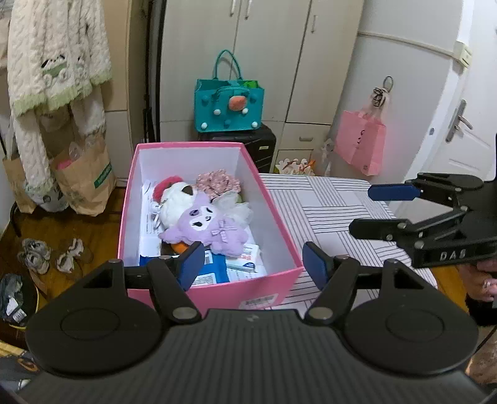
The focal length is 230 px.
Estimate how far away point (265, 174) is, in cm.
55.7
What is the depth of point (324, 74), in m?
1.11
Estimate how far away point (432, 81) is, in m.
0.64
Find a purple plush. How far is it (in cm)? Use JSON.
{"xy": [202, 223], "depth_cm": 30.8}
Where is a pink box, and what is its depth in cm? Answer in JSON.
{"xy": [156, 162], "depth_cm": 40.3}
